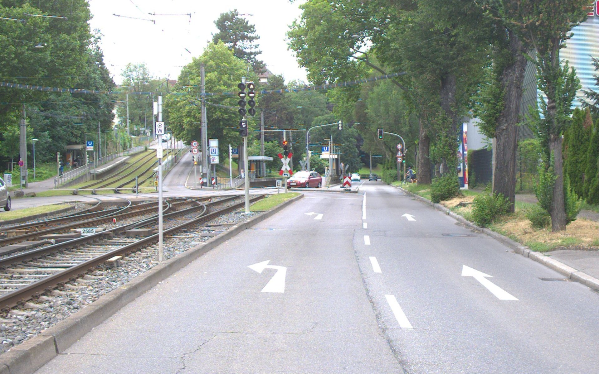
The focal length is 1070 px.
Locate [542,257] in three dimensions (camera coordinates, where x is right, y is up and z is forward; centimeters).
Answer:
(454, -137, 1983)

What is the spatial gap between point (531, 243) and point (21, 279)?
11.1 meters

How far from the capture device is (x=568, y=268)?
691 inches

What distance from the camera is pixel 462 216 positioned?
36.1 metres

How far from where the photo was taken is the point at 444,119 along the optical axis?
54.4 metres

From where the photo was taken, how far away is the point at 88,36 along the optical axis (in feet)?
253

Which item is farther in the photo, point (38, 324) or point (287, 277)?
point (287, 277)

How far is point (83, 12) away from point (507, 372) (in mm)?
73991

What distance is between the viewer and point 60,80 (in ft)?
251

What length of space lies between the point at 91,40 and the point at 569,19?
60.7m

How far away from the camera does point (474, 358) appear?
9.01m

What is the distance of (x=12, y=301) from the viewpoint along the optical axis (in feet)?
44.0

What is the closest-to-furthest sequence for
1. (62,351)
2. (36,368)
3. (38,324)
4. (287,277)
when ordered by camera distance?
(36,368)
(62,351)
(38,324)
(287,277)

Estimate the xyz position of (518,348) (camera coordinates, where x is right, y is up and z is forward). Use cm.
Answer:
(200, -149, 968)

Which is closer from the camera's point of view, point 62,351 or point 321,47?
point 62,351

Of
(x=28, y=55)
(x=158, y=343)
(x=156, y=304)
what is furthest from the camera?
(x=28, y=55)

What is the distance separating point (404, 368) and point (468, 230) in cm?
2147

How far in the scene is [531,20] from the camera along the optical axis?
21.5 meters

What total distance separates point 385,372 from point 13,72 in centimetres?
6611

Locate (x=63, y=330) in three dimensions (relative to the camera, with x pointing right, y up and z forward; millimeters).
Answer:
(-2023, -1268, 9224)

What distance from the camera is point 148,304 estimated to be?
12.3 metres

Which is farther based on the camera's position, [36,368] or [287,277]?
[287,277]

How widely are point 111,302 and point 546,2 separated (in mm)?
13316
